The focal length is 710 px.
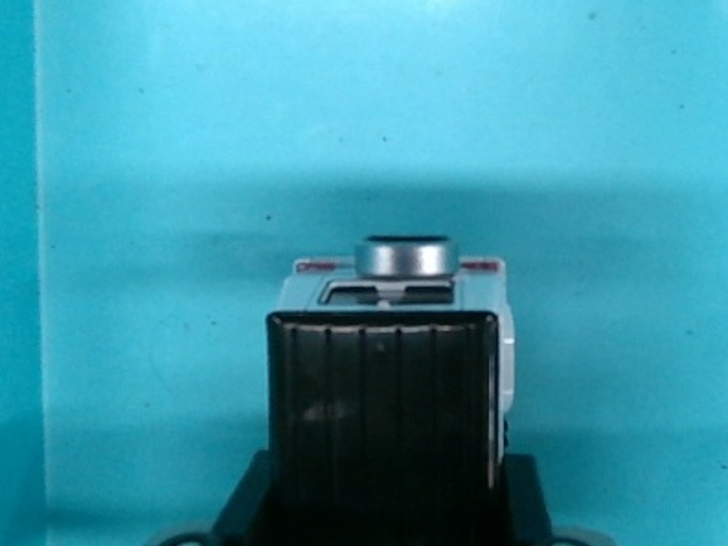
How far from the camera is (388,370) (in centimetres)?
13.3

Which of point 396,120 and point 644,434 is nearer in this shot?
point 396,120

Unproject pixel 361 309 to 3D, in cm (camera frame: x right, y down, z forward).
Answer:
(0.0, 0.7, 13.5)

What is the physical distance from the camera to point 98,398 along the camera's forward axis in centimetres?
21.1

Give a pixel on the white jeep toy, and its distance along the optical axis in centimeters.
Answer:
(388, 436), 13.5 centimeters

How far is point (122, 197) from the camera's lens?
0.197 meters

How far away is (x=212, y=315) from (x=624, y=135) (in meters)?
0.126

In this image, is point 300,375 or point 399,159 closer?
point 300,375

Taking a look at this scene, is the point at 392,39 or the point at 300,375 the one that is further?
the point at 392,39

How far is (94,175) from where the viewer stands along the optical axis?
0.642 feet

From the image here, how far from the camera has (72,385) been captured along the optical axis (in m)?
0.211

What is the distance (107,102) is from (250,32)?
0.041m

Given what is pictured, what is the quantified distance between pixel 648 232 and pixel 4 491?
0.188 m

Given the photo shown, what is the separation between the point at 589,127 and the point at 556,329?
60 millimetres

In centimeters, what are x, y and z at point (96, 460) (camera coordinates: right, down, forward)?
(-7.6, 5.3, 21.6)

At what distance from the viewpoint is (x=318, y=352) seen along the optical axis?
0.135 m

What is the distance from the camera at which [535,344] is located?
8.19 inches

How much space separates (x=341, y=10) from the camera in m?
0.184
